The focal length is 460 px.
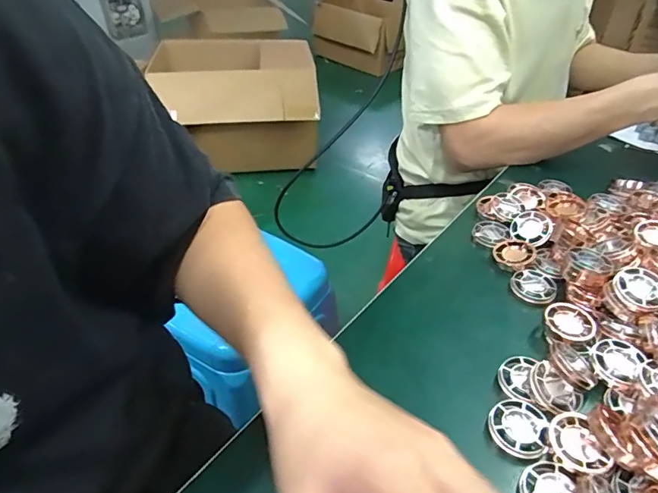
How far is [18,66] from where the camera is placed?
0.629ft

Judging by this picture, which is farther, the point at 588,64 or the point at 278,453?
the point at 588,64

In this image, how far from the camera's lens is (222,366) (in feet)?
2.362

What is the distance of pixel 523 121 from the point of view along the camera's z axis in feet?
1.893

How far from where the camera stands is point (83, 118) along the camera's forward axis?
223mm

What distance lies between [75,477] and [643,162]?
739 mm

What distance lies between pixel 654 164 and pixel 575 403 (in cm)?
48.4

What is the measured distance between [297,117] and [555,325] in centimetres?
157.4

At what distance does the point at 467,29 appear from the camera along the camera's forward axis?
556mm

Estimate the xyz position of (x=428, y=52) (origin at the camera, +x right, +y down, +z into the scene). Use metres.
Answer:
(0.130, -0.251, 0.581)

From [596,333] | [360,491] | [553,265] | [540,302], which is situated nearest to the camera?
[360,491]

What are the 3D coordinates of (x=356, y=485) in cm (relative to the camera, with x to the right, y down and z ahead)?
(1.2, 9.7, 18.7)

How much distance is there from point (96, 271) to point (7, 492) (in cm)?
13.1

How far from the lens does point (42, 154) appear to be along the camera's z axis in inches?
8.56

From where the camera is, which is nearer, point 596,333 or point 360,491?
point 360,491

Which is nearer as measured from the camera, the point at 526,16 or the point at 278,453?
the point at 278,453

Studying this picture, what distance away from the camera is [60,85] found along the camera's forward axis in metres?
0.209

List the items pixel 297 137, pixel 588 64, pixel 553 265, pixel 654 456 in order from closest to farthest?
pixel 654 456
pixel 553 265
pixel 588 64
pixel 297 137

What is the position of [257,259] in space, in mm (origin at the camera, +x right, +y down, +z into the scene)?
(-51, 9, 337)

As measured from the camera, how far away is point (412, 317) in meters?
0.381

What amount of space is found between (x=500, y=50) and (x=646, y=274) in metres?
0.362

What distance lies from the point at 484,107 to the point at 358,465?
509 millimetres

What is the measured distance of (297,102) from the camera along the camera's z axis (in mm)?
1779
